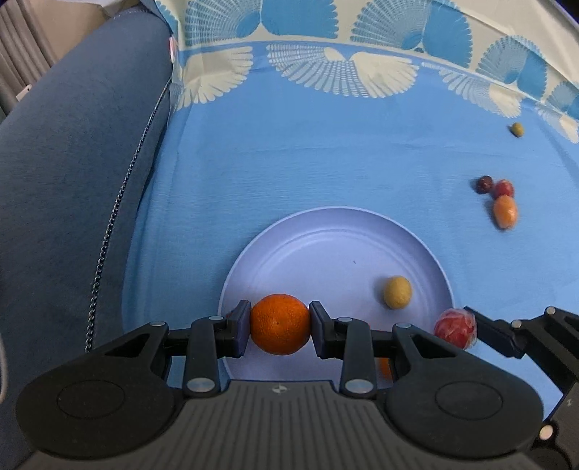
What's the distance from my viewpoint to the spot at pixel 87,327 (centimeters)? 17.3
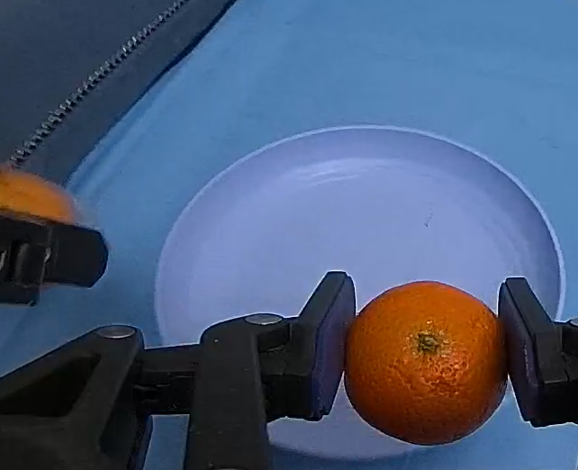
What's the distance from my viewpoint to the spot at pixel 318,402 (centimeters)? 10.2
